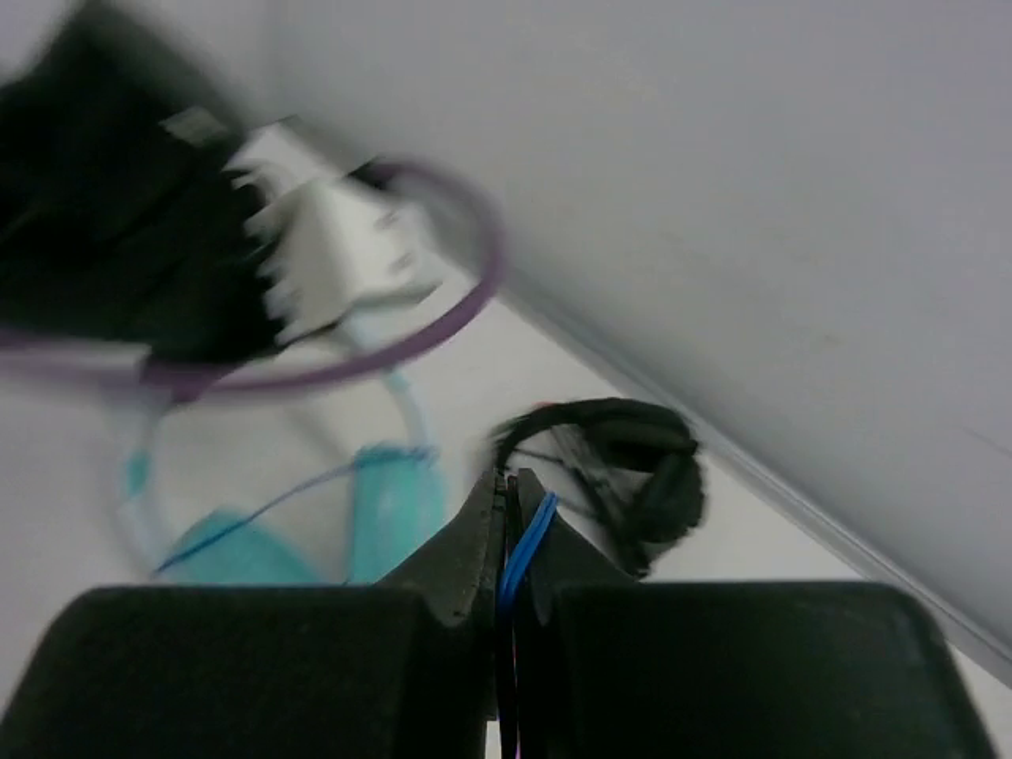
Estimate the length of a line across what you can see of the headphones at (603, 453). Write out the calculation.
Actual size ≈ 15.7 cm
Endpoints: (543, 405), (695, 527)
Size in pixels = √((695 - 543)² + (527 - 405)²) = 195 px
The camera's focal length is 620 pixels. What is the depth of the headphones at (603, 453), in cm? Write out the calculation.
Distance = focal length × actual size / size in pixels = 620 × 15.7 / 195 = 49.9 cm
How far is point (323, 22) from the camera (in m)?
0.72
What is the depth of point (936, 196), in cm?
45.5
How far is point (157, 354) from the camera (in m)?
0.24
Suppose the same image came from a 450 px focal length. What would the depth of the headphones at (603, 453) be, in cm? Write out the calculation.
Distance = focal length × actual size / size in pixels = 450 × 15.7 / 195 = 36.2 cm
